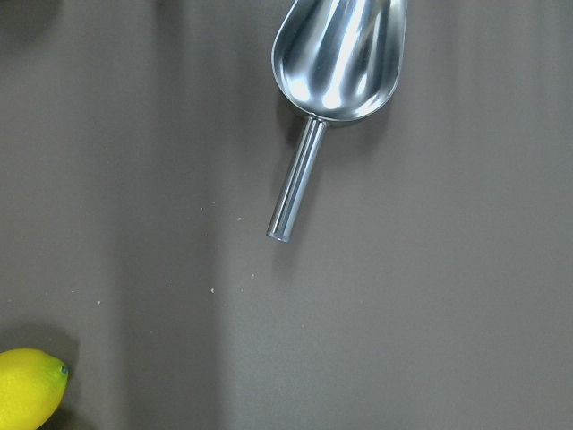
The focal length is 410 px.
straight-line distance the point at (191, 376) to the point at (77, 329) (inches): 4
the point at (191, 376) camera distance (inches): 14
the point at (517, 340) depth estimate (inches): 15
distance from camera to the point at (77, 329) (inches): 14
camera range to the point at (27, 187) (inches): 14
